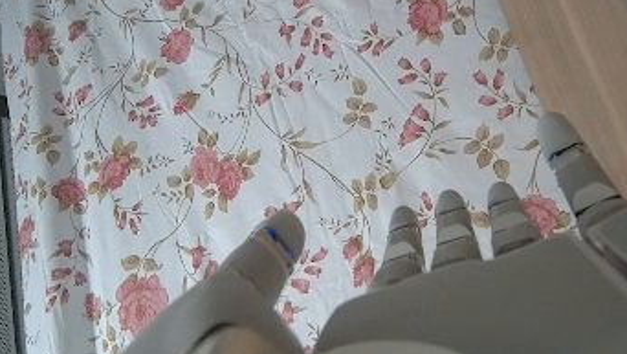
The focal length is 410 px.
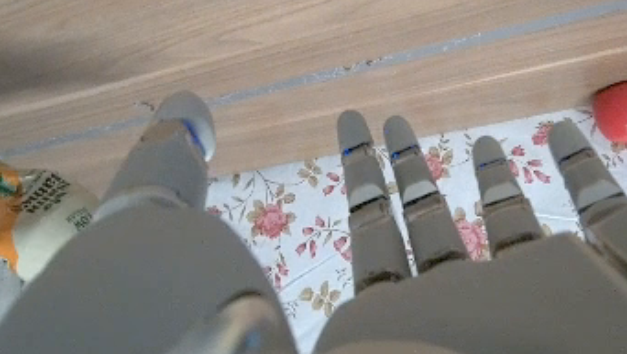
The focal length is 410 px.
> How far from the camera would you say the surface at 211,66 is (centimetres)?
41.0 cm
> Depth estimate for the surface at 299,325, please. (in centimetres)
68.4 cm
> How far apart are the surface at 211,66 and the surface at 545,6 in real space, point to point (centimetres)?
32.0 cm
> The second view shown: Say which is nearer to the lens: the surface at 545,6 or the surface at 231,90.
The surface at 545,6
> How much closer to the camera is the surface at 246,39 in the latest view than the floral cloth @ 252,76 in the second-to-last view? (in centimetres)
27.1 cm
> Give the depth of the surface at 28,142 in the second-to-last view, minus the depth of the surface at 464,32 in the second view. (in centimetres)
39.9 cm
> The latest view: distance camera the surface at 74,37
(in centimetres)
35.3 cm
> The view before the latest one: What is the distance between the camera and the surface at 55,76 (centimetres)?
79.7 cm
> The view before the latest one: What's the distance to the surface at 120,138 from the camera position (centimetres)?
70.2 cm
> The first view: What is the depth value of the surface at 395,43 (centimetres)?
56.1 cm
